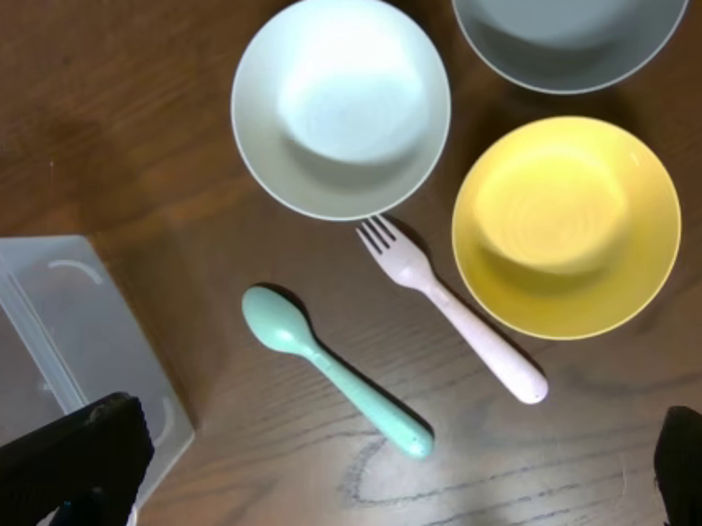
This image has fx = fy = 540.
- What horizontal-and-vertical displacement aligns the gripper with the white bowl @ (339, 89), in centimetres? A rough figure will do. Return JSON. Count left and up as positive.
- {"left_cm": 4, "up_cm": 2}
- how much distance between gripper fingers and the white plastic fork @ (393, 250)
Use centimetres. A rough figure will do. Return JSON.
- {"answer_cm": 24}
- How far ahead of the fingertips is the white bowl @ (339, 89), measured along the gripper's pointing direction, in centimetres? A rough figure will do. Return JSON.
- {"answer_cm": 27}
